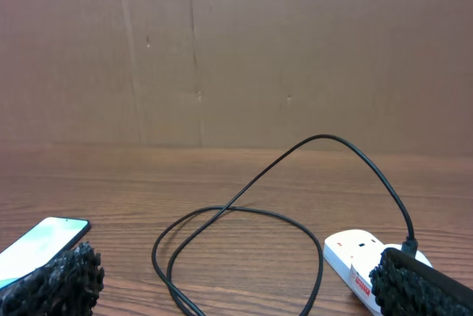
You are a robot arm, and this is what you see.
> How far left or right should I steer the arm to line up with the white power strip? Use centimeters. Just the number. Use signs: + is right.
12.5
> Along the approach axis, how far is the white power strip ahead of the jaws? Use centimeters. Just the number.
17.5
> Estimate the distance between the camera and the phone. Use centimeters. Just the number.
37.7
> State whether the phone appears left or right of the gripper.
left
